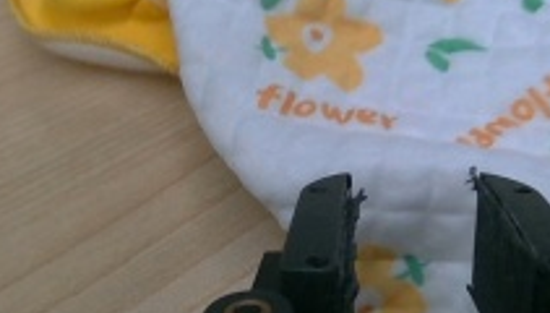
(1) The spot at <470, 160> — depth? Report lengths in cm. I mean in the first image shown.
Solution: Approximately 10 cm.
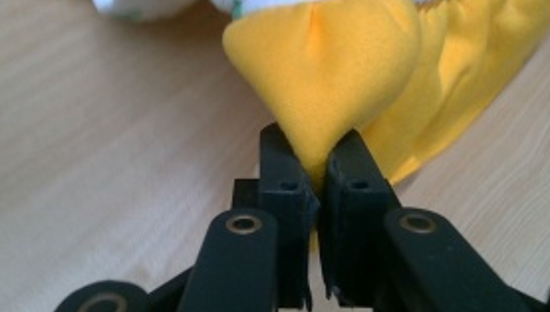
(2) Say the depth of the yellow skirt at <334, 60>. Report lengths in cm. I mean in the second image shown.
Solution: Approximately 10 cm.
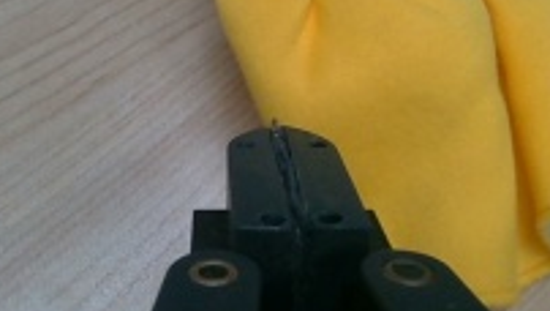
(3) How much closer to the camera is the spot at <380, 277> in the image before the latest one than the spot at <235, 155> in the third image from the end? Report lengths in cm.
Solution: 4 cm.
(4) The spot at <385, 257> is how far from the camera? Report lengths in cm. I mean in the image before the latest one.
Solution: Approximately 7 cm.
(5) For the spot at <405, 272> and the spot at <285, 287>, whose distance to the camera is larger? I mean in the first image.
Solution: The spot at <405, 272>.
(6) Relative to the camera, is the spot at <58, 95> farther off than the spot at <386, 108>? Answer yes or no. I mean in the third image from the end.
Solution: Yes.
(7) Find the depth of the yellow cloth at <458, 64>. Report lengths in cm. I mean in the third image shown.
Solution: Approximately 11 cm.
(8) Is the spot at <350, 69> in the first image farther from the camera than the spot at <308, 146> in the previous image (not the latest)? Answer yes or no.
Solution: Yes.
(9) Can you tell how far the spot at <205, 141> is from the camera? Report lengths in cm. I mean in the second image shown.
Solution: Approximately 18 cm.
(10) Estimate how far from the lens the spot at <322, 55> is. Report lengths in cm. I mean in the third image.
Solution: Approximately 11 cm.
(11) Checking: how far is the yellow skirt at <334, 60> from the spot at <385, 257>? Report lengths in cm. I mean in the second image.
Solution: Approximately 5 cm.
